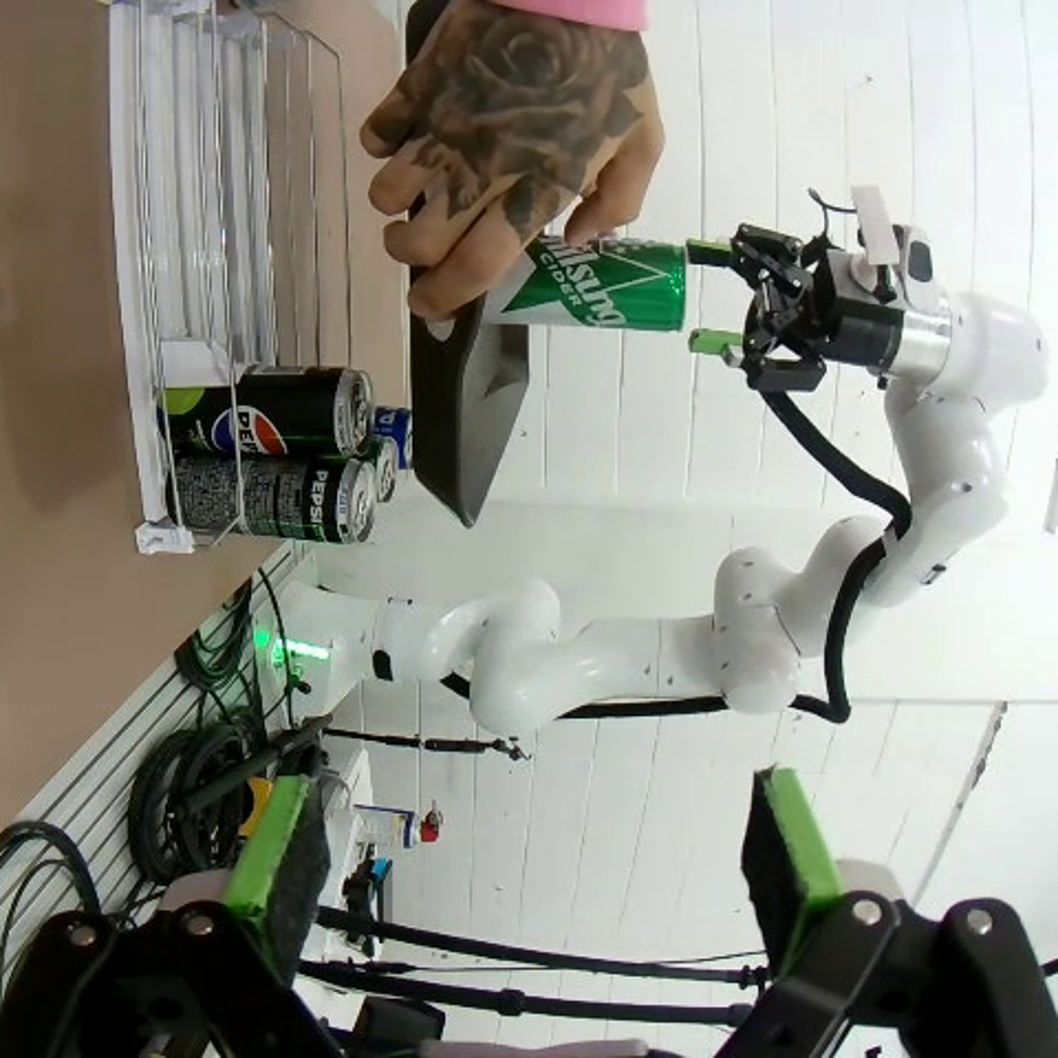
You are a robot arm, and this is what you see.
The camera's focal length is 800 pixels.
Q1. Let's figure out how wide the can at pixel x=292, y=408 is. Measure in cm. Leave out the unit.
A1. 5.4

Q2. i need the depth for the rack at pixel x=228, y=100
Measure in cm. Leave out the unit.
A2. 53.9

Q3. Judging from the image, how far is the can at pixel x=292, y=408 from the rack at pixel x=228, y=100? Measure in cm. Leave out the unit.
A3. 27.6

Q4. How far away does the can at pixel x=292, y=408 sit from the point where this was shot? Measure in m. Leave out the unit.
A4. 0.474

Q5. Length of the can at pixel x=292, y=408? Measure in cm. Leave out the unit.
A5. 13.3

